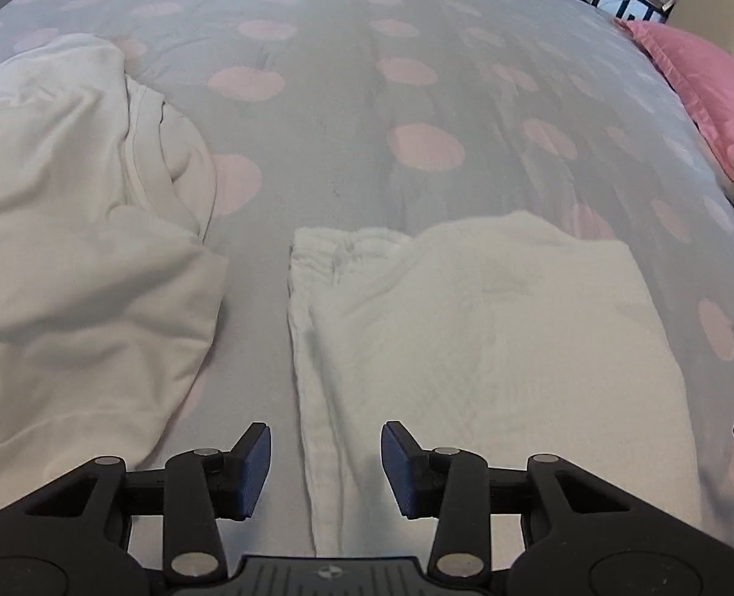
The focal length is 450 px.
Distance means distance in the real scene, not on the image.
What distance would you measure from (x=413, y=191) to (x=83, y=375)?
264 mm

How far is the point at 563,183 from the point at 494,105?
13.3 cm

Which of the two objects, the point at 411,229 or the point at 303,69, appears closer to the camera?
the point at 411,229

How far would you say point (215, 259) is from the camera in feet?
0.745

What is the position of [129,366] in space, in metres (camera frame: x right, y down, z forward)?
(-0.115, 0.033, 0.199)

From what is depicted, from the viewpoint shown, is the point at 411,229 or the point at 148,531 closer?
the point at 148,531

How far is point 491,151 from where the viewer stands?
0.416 metres

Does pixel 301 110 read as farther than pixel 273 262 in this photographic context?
Yes

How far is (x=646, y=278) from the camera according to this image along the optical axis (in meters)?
0.377

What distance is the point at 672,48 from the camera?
0.913 m

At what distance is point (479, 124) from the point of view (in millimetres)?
441

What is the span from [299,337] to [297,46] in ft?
1.264

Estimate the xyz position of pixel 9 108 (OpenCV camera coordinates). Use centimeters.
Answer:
(-28.0, -16.0, 25.7)

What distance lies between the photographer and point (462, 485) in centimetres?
8.2

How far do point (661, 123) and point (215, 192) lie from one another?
0.793m

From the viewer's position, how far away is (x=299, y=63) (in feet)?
1.451

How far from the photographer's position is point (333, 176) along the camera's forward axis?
1.109 ft

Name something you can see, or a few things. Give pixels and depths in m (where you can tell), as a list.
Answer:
- polka-dot bed (326, 133): 0.371 m
- folded white garment (483, 345)
- crumpled cream garment (23, 260): 0.167 m
